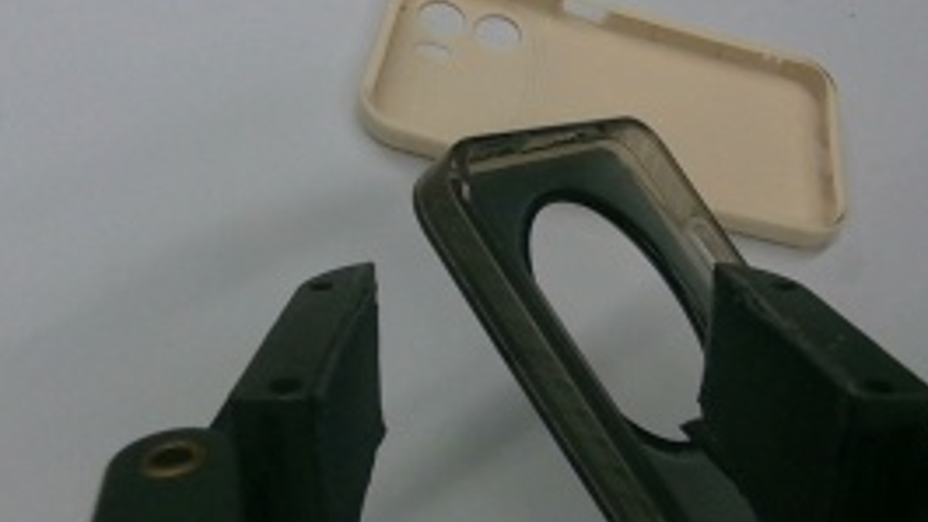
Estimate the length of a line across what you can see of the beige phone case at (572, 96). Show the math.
Real size ~ 17.0 cm
Opposite edges: (375, 43), (842, 170)
Size in pixels = sqrt((842 - 375)**2 + (170 - 43)**2) = 484 px
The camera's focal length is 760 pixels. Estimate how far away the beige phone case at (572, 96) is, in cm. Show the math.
Distance = focal length * real size / size in pixels = 760 * 17.0 / 484 = 26.7 cm
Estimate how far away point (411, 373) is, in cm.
22.0
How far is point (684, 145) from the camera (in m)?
0.273
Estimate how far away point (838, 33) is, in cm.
31.5
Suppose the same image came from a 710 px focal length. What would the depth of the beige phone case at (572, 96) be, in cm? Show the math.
Distance = focal length * real size / size in pixels = 710 * 17.0 / 484 = 24.9 cm
